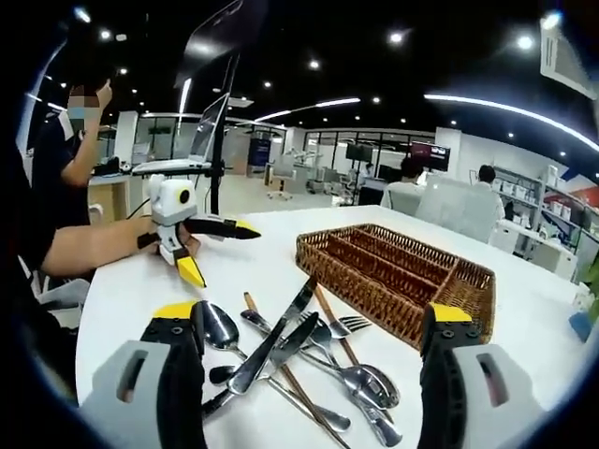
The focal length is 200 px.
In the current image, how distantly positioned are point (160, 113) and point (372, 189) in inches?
246.07

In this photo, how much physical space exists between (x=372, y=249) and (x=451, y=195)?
79.5cm

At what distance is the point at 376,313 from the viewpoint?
0.751 ft

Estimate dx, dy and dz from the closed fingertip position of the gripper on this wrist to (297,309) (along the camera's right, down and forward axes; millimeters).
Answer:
(-27, 60, 102)

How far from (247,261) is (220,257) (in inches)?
2.15

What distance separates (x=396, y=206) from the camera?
1689 mm

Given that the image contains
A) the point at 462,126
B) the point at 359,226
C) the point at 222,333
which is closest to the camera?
the point at 222,333

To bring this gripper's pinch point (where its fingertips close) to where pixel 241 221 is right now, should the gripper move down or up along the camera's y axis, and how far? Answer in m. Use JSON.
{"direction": "up", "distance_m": 0.048}

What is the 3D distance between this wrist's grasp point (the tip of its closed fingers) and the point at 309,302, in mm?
157

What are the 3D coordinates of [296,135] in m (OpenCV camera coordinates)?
(-0.394, -2.471, 5.593)

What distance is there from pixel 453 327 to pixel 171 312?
0.141m

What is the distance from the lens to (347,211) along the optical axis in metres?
0.834

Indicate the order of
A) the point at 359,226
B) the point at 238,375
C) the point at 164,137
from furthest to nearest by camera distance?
the point at 164,137, the point at 359,226, the point at 238,375

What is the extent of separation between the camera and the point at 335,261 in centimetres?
28.6

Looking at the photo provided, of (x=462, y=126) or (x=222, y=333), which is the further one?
(x=462, y=126)

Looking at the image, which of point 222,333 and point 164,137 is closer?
point 222,333

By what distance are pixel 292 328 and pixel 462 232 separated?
98.8 cm

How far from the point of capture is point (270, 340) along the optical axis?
0.170 metres

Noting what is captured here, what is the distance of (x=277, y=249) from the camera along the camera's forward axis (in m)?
0.426

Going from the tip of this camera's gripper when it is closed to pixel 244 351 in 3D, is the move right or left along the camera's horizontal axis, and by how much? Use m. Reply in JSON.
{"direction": "left", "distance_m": 0.081}

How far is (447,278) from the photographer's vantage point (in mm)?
256

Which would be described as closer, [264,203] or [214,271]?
[214,271]

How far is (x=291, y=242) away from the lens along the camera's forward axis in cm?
46.6

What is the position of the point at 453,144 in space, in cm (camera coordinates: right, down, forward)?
(362.1, -182.8, 375.0)

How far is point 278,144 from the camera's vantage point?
5.623m

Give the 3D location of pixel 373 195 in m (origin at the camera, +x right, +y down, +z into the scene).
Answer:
(1.413, -0.485, 4.158)

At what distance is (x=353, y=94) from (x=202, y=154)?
4369 millimetres
